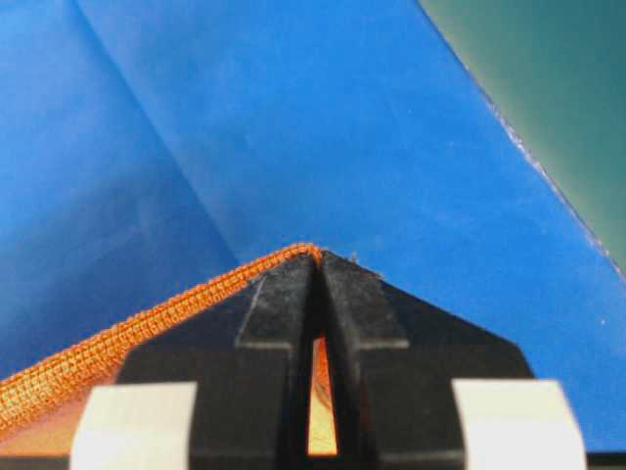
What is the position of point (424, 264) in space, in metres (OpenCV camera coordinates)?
(0.059, 0.011, 0.329)

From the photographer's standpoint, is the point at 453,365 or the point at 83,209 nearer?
the point at 453,365

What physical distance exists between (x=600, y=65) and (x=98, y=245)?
303mm

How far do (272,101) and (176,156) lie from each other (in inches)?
2.45

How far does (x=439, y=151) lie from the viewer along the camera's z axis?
0.35 metres

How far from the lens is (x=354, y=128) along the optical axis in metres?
0.35

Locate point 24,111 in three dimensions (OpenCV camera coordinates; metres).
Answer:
(-0.157, -0.073, 0.350)

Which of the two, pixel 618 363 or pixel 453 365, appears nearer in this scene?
pixel 453 365

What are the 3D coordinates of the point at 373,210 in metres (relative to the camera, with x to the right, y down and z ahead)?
(0.034, -0.018, 0.339)

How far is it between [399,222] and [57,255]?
17.8cm

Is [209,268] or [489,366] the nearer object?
[489,366]

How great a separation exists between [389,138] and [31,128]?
0.645 feet

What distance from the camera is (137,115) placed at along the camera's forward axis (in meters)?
0.35

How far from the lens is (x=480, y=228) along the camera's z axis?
33.6 centimetres

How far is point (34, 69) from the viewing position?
0.36 meters

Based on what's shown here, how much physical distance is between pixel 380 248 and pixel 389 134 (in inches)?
2.65

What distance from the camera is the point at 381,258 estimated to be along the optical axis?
12.97 inches

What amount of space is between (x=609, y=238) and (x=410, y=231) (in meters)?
0.11

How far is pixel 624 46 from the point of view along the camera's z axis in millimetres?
378

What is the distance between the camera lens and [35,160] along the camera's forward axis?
34.2cm

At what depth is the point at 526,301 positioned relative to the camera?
12.73 inches
